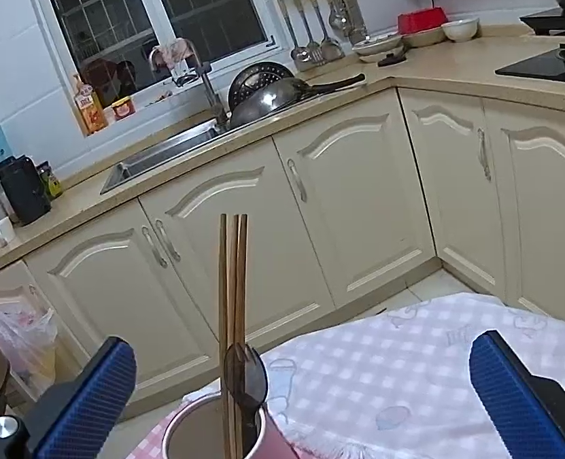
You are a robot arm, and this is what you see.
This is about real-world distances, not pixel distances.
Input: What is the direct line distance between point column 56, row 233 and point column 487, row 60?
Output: 135 cm
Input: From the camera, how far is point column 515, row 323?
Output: 36 cm
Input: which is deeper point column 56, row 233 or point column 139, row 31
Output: Point column 139, row 31
